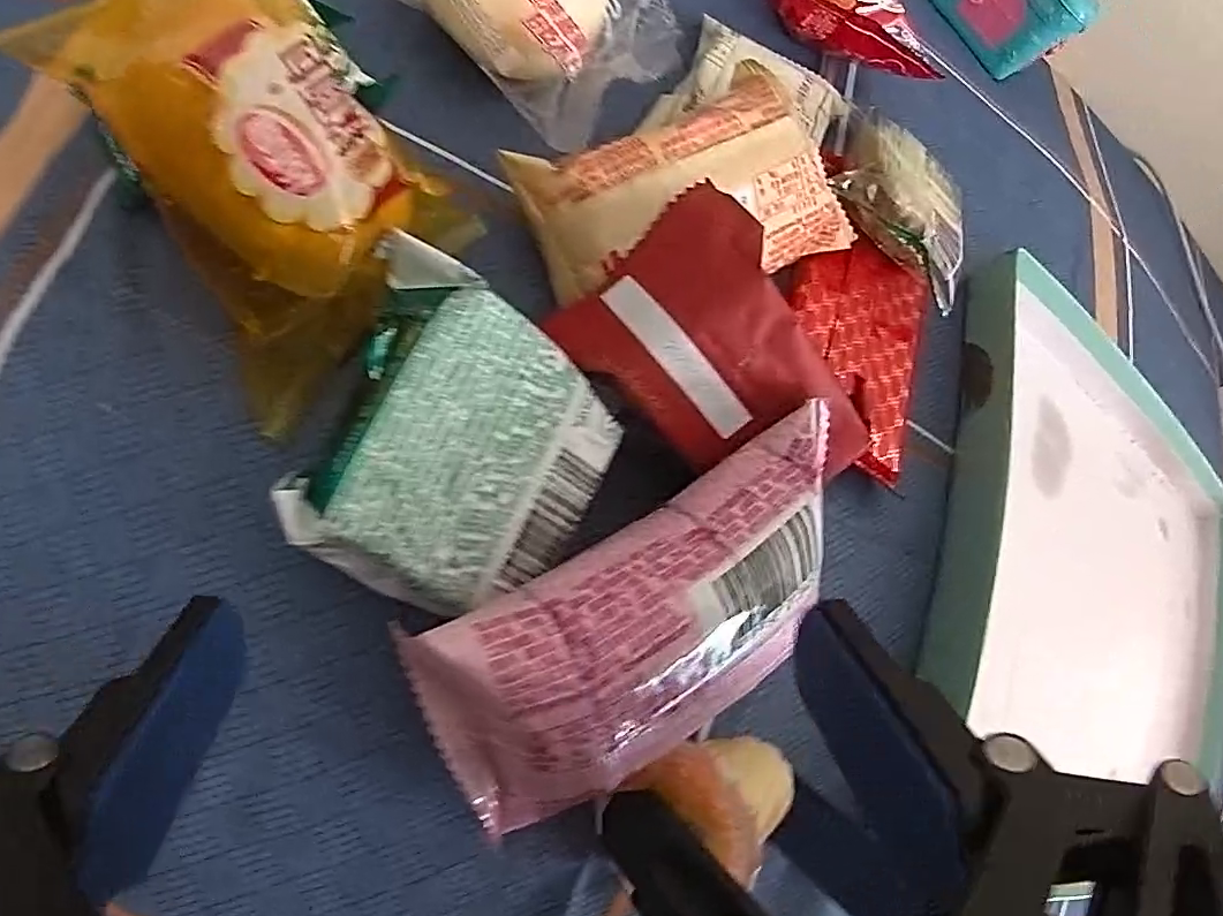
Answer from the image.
the green packet at pixel (x=461, y=468) grip opening (inches)	2.1
real distance the green packet at pixel (x=461, y=468) to the pink packet at pixel (x=564, y=686) (inches)	1.8
camera depth of the pink packet at pixel (x=564, y=686) (inches)	4.3
